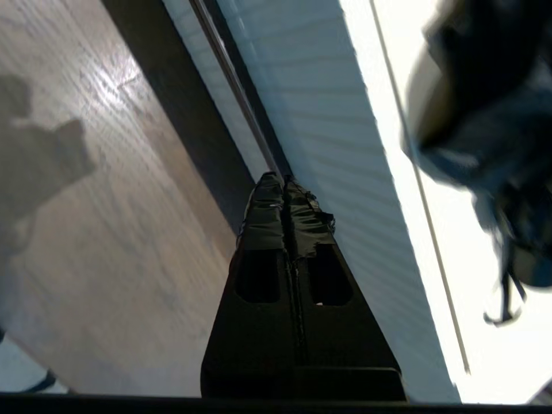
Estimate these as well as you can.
The handle seen at [233, 85] is at a depth of 34.5 cm.
From the lens, the point at [189, 99] is about 57.8 cm away.
From where the picture was taken, the point at [357, 245] is about 35.7 cm away.
Between the point at [520, 91] and the handle seen at [233, 85], the distance is 23.1 cm.
Looking through the camera, the point at [520, 91] is about 18.8 cm away.
In the depth comparison of the point at [84, 344] and the point at [4, 276], the closer one is the point at [4, 276].
